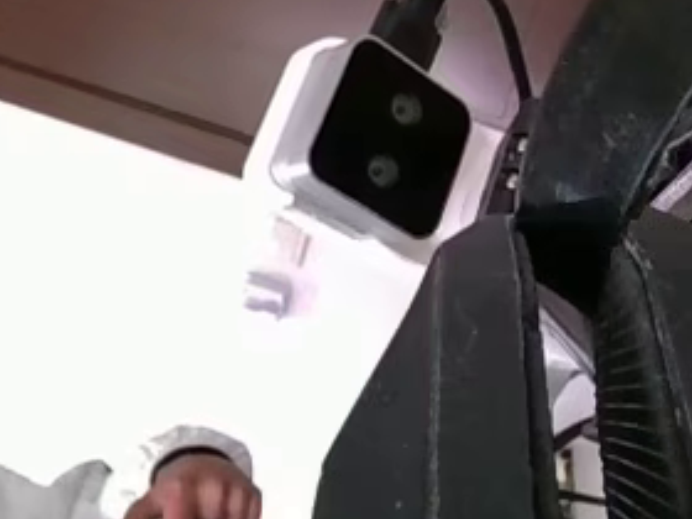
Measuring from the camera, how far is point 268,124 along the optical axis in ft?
0.725

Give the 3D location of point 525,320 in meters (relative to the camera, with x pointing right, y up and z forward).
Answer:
(0.014, -0.005, 0.075)

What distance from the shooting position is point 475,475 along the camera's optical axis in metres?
0.062

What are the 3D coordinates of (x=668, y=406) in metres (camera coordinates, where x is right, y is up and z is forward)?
(0.022, -0.010, 0.065)

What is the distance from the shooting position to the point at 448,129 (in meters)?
0.229

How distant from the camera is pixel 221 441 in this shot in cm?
77.8

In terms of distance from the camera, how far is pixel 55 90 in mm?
1375

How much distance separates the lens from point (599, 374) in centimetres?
8.3

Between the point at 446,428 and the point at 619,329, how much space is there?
0.021 metres

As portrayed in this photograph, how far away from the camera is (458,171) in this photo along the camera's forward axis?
0.231 metres

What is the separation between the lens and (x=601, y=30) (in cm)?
8.5

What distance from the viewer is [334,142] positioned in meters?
0.213

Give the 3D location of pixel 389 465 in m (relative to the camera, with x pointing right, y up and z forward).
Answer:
(0.003, -0.013, 0.065)

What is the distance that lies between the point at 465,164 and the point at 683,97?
0.152 m
